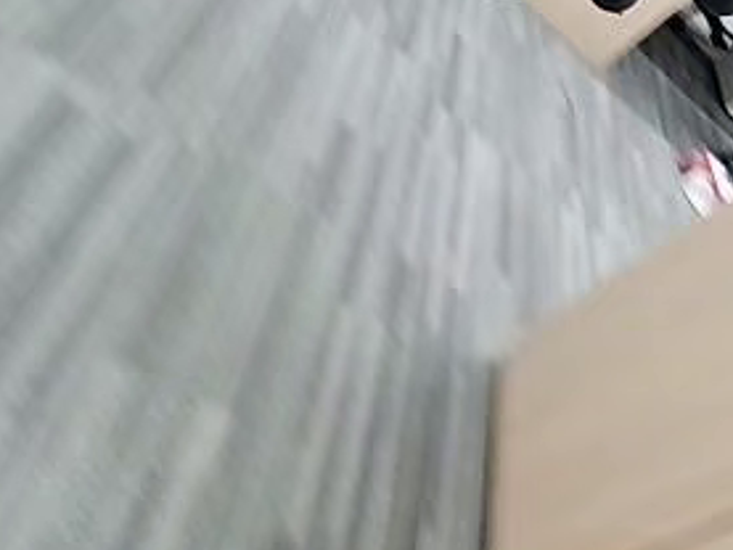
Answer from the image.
Question: The spot at (67, 141) to the spot at (586, 434), how far?
a. 1.299 m b. 0.674 m
Answer: b

Question: The spot at (202, 154) to the spot at (263, 11), how far?
a. 1.152 m b. 0.539 m c. 0.368 m d. 0.788 m
Answer: c

Question: The spot at (228, 125) to the spot at (170, 445), how far?
a. 1.743 m b. 0.470 m c. 1.126 m d. 0.727 m
Answer: b

